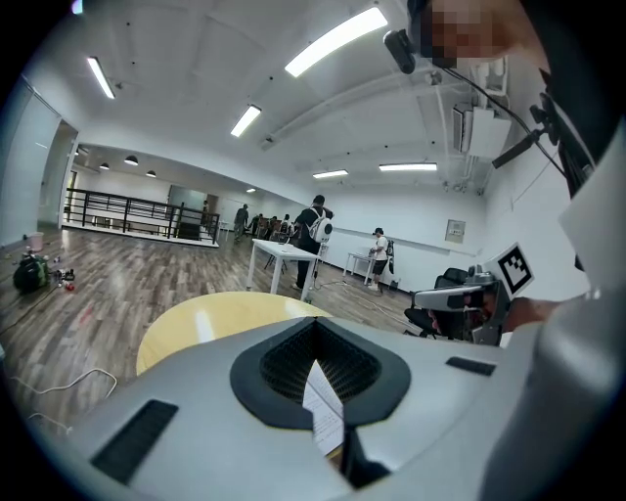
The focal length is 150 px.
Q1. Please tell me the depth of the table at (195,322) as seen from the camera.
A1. 1.0 feet

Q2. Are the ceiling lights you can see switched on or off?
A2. The ceiling lights are switched on.

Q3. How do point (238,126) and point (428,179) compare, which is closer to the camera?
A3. point (238,126)

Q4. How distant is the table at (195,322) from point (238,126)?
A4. 11.3 feet

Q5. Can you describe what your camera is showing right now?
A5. A wide fisheye view of a large white-walled room with a wood-look floor, where people stand near white tables, with a grey gripper and a round yellowish tabletop in the foreground.

